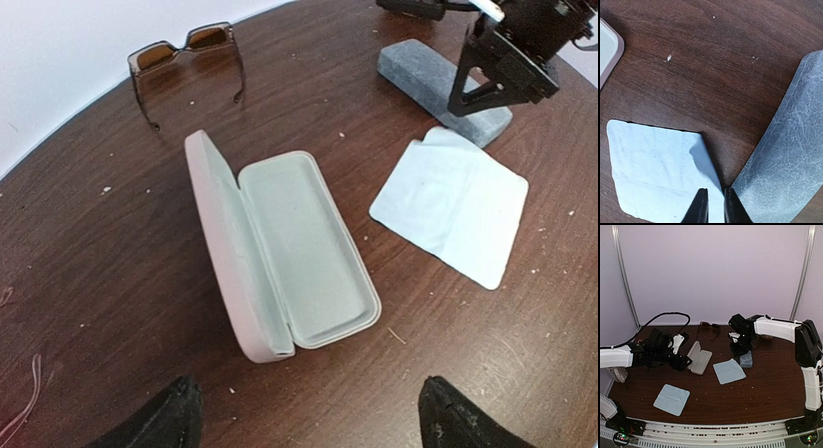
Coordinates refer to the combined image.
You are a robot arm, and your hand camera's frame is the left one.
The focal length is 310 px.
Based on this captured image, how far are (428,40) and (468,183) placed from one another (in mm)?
260

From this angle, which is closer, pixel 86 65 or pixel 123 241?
pixel 123 241

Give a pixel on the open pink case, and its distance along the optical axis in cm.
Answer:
(279, 253), 24.9 cm

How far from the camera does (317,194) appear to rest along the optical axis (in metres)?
0.267

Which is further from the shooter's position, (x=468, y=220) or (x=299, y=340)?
(x=468, y=220)

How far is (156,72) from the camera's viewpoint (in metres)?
0.358

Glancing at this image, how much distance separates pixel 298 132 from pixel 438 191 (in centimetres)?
14.9

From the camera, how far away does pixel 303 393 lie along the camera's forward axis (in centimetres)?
20.9

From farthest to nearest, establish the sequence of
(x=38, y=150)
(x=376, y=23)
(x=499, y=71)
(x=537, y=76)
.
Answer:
1. (x=376, y=23)
2. (x=38, y=150)
3. (x=499, y=71)
4. (x=537, y=76)

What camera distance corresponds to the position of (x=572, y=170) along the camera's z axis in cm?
28.8

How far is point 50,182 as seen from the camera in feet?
0.961

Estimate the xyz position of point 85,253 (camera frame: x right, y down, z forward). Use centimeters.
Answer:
(-21.7, 2.0, 25.6)

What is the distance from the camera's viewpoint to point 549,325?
21.9 centimetres

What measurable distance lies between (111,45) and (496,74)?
46.1 cm

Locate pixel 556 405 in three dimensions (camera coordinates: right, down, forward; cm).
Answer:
(22.1, 15.3, 18.9)

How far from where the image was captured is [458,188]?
0.276 metres

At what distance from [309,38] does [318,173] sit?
24.5cm

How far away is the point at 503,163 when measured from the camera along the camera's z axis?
0.290m
